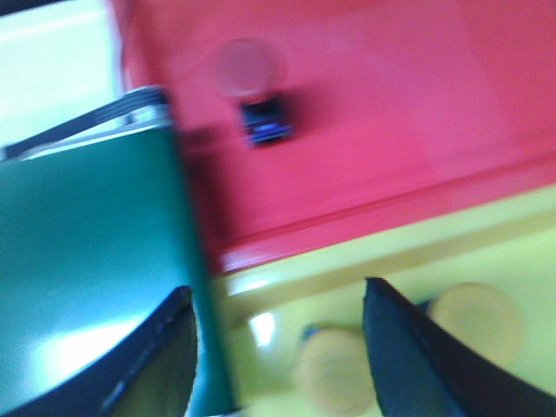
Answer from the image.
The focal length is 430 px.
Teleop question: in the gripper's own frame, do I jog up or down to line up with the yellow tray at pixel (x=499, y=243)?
Down.
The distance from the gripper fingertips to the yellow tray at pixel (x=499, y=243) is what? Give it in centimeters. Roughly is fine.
21cm.
